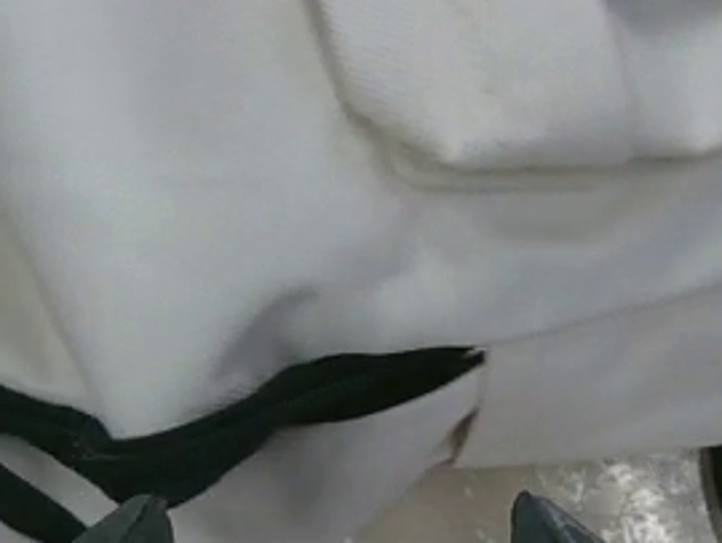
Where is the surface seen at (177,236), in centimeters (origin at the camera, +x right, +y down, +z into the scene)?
(-2.9, -0.5, 16.8)

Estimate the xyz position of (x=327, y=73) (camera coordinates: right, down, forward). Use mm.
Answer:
(-5, -31, 174)

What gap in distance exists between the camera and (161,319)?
16.8 cm

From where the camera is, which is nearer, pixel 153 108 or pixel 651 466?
pixel 153 108

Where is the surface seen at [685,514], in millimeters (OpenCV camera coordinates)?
(96, 72, 306)

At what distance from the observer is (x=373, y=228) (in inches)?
6.75

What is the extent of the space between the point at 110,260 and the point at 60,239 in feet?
0.03

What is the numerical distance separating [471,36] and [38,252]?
79 mm

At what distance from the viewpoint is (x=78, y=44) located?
0.582 feet

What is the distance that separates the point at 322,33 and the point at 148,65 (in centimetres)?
2.9

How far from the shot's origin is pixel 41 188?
0.573ft

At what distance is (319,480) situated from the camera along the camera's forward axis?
0.19 m

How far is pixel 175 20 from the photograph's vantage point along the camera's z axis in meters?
0.18

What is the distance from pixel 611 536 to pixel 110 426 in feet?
0.61

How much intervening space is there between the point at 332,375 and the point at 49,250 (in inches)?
2.02

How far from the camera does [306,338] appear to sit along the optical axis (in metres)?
0.17

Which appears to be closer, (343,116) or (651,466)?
(343,116)

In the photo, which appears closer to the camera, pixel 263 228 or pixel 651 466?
pixel 263 228

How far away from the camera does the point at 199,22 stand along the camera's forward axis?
177mm

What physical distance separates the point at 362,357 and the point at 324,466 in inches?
0.99

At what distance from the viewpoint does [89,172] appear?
0.567 ft
